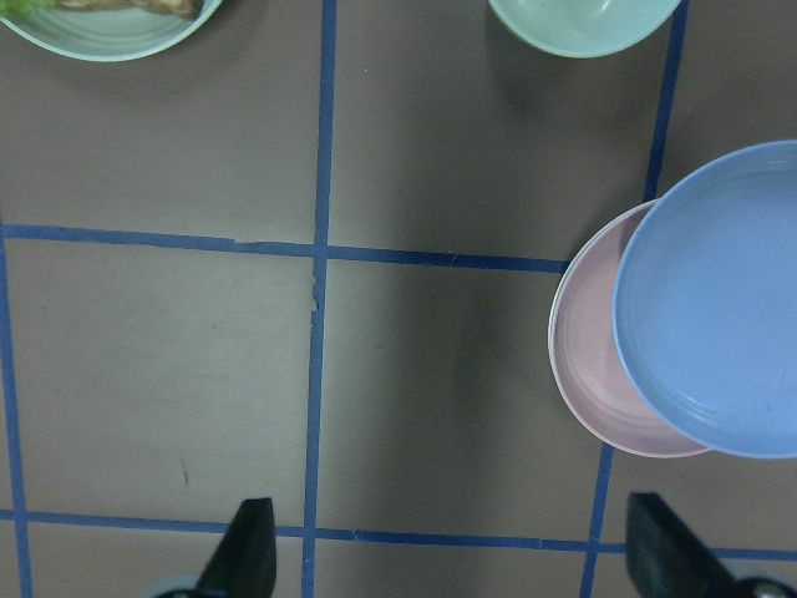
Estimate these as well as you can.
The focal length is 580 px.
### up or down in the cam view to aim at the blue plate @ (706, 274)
up

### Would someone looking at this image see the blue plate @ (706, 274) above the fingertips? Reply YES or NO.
YES.

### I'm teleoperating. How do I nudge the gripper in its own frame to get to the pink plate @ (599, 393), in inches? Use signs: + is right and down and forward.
[5.7, 1.8, 11.5]

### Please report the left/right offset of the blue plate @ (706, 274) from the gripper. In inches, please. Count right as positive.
8.6

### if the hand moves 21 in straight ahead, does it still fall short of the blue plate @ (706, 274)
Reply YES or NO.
NO.

